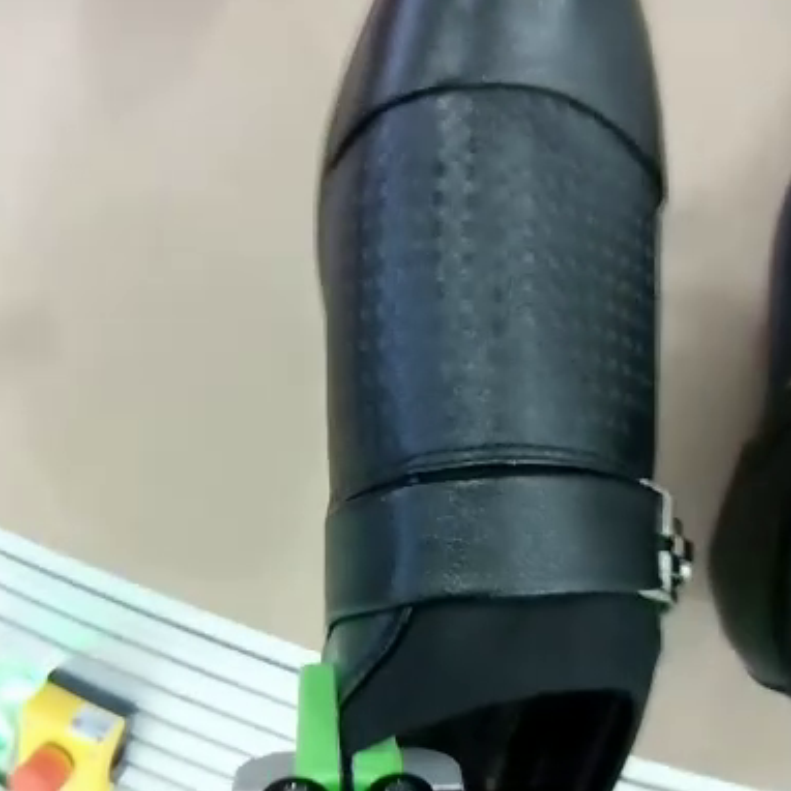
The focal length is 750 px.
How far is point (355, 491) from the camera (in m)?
0.13
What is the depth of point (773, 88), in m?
0.23
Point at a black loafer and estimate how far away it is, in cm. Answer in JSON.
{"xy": [500, 545], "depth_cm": 11.8}
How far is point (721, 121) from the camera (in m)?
0.23
